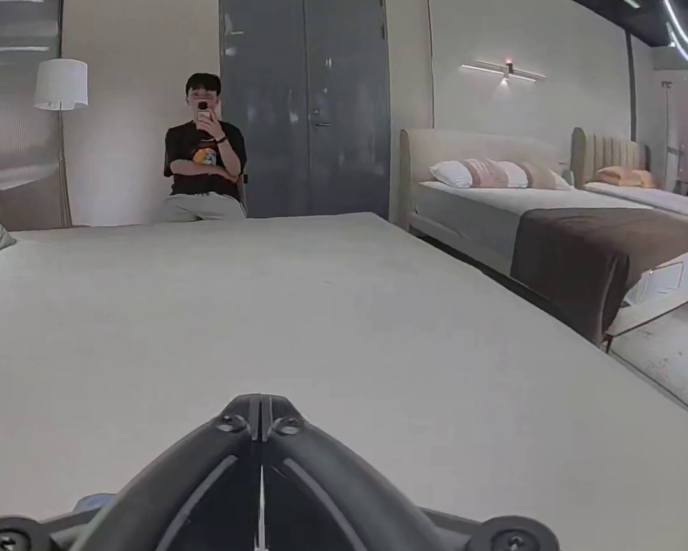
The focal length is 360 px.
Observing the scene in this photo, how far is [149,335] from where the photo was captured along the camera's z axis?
50.9cm

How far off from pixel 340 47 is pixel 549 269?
7.715ft

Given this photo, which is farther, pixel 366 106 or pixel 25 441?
pixel 366 106

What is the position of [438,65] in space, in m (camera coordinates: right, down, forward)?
(0.951, -1.868, 2.915)

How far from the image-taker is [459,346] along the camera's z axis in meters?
0.538

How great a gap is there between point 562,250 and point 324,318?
1.398 metres

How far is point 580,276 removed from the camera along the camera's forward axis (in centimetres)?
141.3

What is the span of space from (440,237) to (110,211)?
2634mm

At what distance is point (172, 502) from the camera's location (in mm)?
61

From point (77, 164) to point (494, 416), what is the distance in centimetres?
316.2

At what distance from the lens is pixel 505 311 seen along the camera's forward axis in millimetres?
655

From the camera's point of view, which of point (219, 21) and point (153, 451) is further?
point (219, 21)

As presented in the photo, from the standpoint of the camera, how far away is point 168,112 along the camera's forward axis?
240.6cm

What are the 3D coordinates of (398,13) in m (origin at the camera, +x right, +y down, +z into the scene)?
(0.600, -2.283, 2.668)

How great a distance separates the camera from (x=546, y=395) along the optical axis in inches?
16.45

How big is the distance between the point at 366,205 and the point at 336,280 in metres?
2.503

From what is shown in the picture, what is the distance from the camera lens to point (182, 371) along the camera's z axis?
43.6 cm

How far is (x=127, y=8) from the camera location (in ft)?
6.523

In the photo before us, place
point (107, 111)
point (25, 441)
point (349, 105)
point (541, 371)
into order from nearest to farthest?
point (25, 441)
point (541, 371)
point (107, 111)
point (349, 105)

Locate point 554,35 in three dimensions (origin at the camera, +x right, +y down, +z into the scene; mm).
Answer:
(2590, -2593, 3151)

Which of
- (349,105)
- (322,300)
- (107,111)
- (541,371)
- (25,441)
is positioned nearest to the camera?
(25,441)

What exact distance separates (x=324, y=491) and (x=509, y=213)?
6.854 ft
